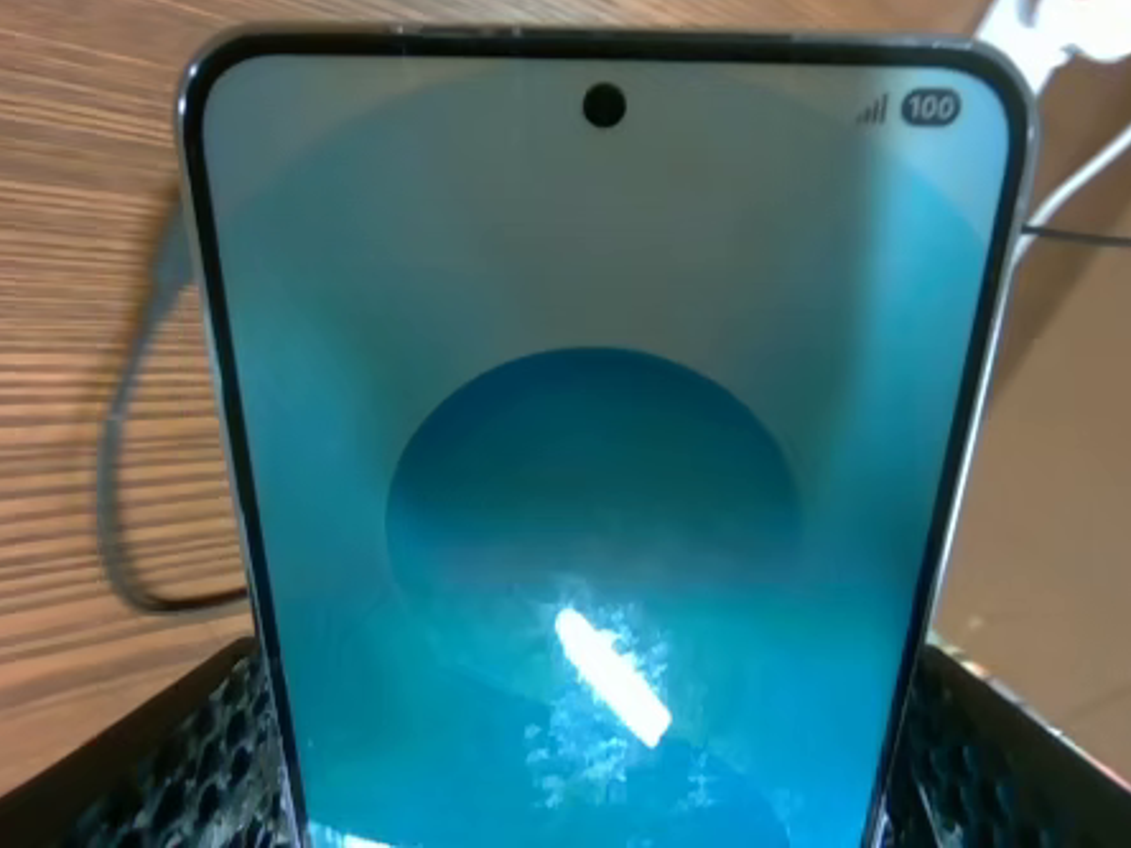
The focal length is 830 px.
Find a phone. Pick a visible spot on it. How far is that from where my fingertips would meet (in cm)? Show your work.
Where the fingertips would meet: at (579, 684), depth: about 9.5 cm
Phone: at (599, 258), depth: about 7.2 cm
Ahead = object depth - fingertip depth = 7.2 - 9.5 = -2.3 cm
Right of the fingertips: about 0.2 cm
Down from the fingertips: about -4.5 cm
Total distance = sqrt(ahead^2 + right^2 + down^2) = sqrt((-2.3)^2 + 0.2^2 + (-4.5)^2) = 5.1 cm
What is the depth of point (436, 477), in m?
0.080
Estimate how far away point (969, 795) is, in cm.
7.3
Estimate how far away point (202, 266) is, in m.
0.073
